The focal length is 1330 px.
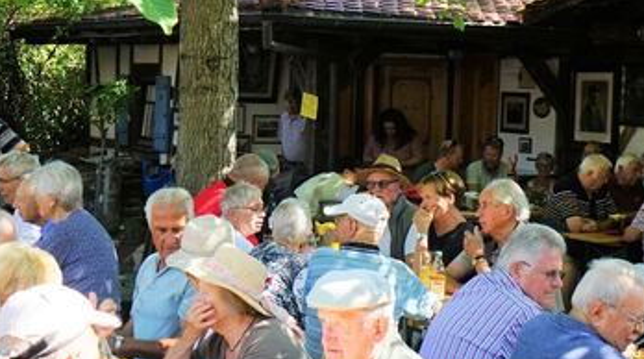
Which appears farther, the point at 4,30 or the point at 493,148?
the point at 4,30

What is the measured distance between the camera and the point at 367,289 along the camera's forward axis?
4.06 meters

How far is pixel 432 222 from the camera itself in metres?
8.74

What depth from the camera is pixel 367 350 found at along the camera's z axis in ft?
13.4

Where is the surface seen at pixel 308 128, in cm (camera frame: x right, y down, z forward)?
(-16, -57, 1499)

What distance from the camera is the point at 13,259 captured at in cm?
494

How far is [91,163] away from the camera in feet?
62.0

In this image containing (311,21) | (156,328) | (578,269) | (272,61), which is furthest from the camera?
(272,61)

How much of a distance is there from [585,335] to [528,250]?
90 centimetres

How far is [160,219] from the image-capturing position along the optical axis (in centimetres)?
673

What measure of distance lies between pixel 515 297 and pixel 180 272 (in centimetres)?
183

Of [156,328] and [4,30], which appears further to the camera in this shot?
[4,30]

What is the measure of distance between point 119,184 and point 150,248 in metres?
5.24

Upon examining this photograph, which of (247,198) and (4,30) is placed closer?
(247,198)

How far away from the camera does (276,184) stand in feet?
44.6

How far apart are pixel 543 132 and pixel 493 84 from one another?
1.07m

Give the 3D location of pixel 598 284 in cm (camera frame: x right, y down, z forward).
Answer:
(93, 35, 443)

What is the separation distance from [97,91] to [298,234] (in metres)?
11.6

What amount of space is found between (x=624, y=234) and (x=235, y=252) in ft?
21.1

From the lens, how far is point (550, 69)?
14604 mm

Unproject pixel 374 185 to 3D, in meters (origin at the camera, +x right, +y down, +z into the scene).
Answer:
(0.37, 0.05, 9.42)

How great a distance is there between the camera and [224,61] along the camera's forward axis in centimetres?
826

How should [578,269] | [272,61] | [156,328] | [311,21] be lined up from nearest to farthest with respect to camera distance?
[156,328] → [578,269] → [311,21] → [272,61]
